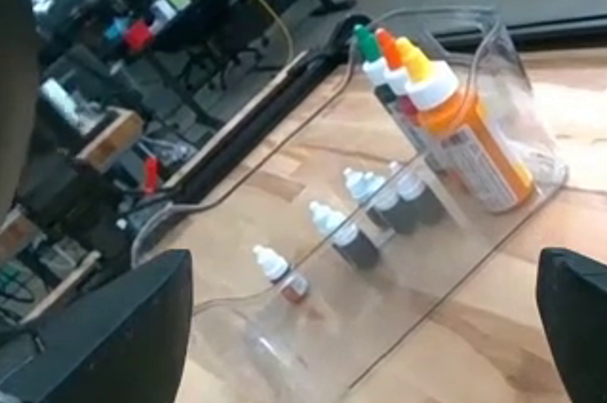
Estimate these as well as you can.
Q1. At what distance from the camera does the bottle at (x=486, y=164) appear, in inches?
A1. Roughly 14in.

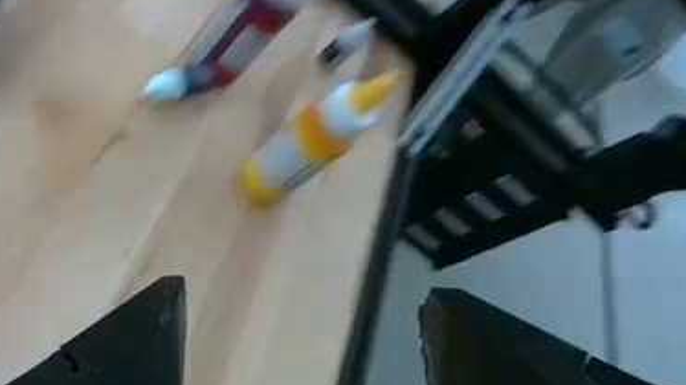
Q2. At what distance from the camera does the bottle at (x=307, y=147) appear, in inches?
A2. Roughly 13in.

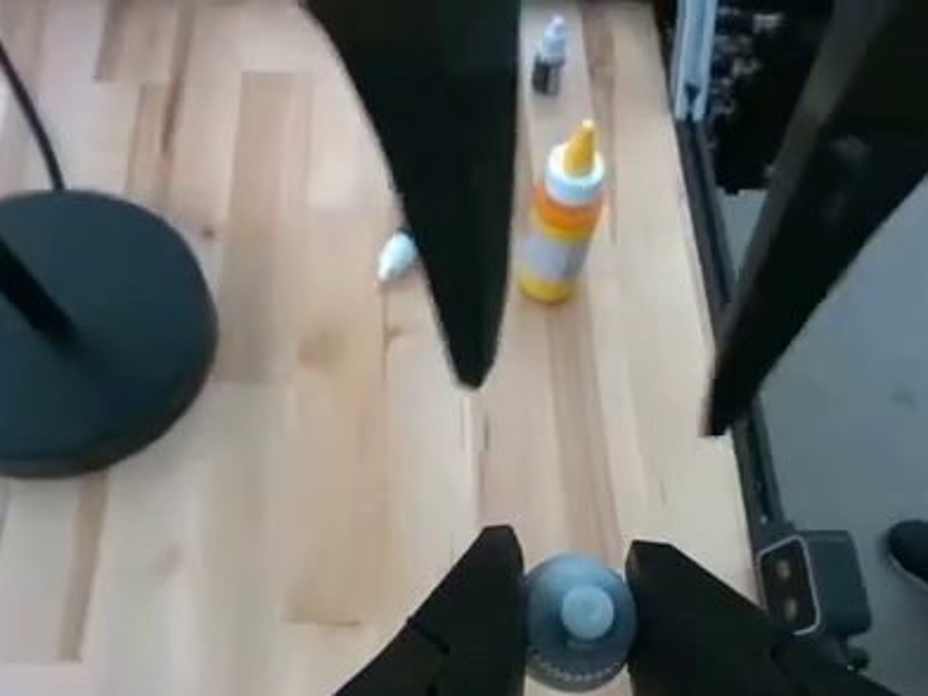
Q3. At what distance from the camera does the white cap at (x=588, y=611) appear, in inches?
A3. Roughly 4in.

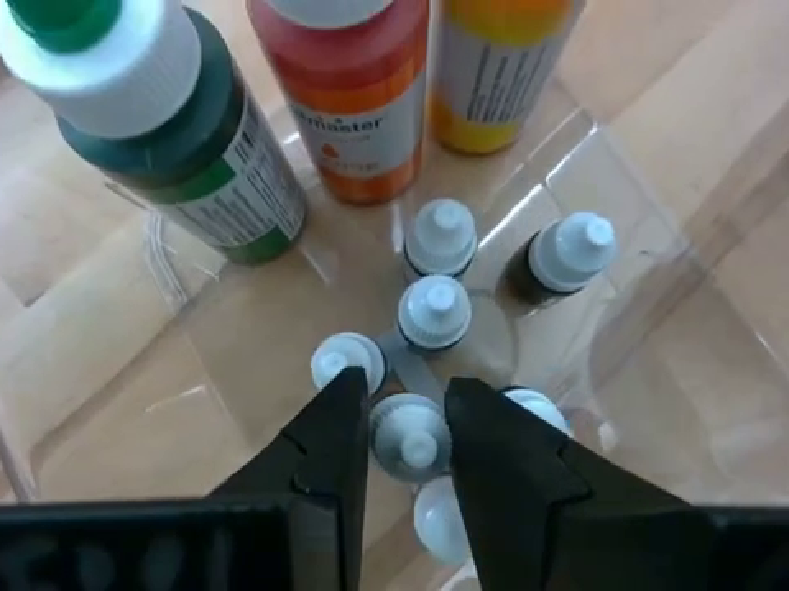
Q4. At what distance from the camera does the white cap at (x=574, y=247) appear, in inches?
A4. Roughly 5in.

